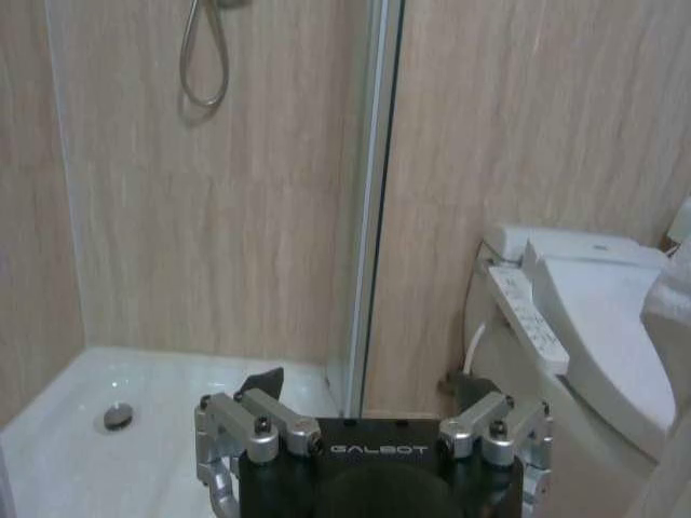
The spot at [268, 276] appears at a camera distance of 44in.
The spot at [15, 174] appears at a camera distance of 34in.
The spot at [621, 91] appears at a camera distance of 43in.
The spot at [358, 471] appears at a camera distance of 5in.
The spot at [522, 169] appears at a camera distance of 44in.
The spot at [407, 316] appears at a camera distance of 47in.
